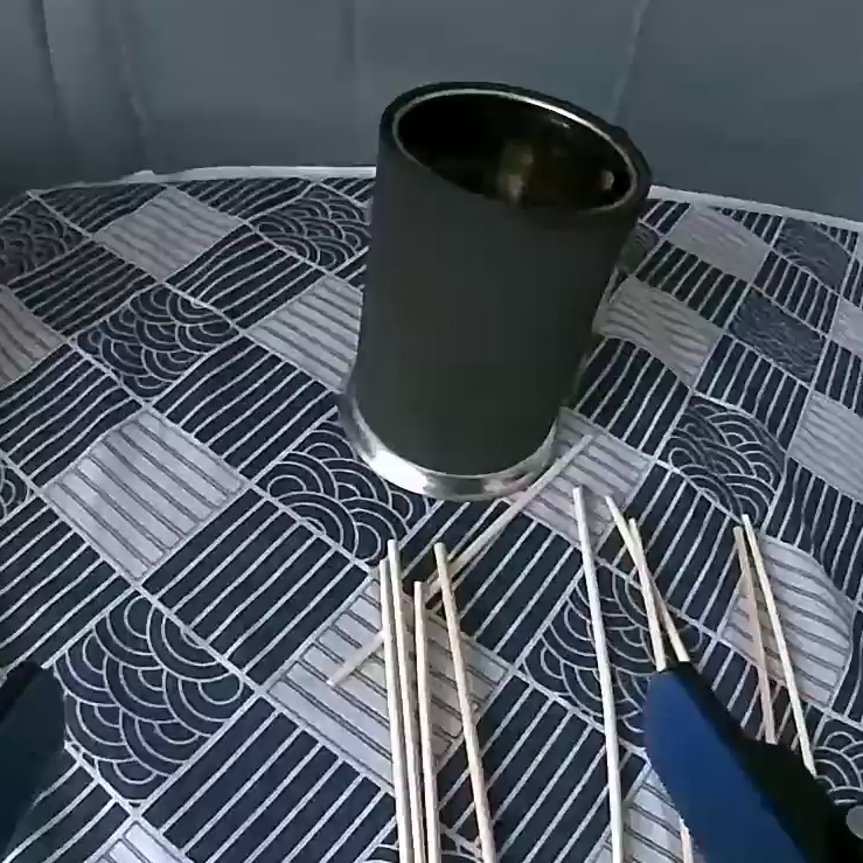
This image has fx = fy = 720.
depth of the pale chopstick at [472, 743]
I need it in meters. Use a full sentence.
Seen from the camera, the pale chopstick at [472, 743] lies at a depth of 0.277 meters.

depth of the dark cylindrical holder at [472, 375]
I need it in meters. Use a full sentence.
Seen from the camera, the dark cylindrical holder at [472, 375] lies at a depth of 0.293 meters.

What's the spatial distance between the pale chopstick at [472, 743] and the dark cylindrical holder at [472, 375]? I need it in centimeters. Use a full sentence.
Going straight from the pale chopstick at [472, 743] to the dark cylindrical holder at [472, 375] covers 15.2 centimeters.

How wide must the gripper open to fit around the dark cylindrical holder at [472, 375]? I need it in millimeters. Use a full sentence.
The estimated width of the dark cylindrical holder at [472, 375] is 95 millimeters.

